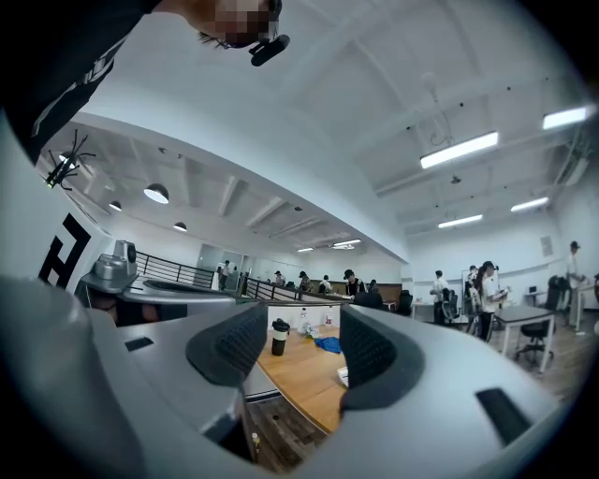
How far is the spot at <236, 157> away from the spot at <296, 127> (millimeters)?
It's about 1166 mm.
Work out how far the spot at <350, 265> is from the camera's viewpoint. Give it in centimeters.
I'd say 559.6 cm.
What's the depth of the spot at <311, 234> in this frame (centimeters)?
579.2 cm, roughly.
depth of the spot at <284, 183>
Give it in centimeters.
The camera is 146.4 cm from the spot at <284, 183>.
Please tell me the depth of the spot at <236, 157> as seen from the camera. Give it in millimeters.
That's 1155 mm.
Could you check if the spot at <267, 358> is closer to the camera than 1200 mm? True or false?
true
